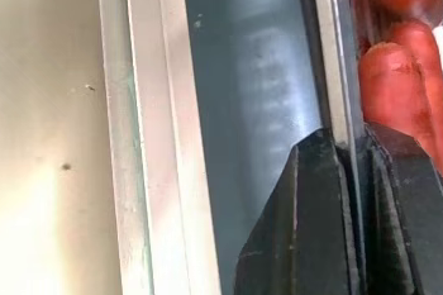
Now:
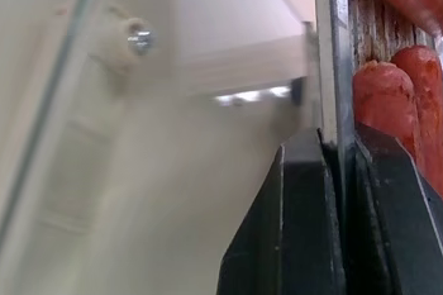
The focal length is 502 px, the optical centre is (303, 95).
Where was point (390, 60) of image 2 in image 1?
moved
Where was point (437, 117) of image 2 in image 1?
moved
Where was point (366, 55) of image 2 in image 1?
moved
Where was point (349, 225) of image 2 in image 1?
on the gripper
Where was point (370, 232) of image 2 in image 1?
on the gripper
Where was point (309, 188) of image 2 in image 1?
on the gripper
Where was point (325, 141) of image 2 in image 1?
on the gripper
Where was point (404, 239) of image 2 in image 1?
on the gripper
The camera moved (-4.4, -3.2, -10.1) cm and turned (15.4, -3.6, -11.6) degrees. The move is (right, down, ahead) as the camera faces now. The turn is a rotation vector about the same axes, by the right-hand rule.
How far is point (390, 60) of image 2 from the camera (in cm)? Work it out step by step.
Same point in image 1: it moved, so can't triangulate
Estimated depth ≈ 14.9 cm
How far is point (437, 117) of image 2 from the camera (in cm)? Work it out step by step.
Same point in image 1: it moved, so can't triangulate
Estimated depth ≈ 14.2 cm
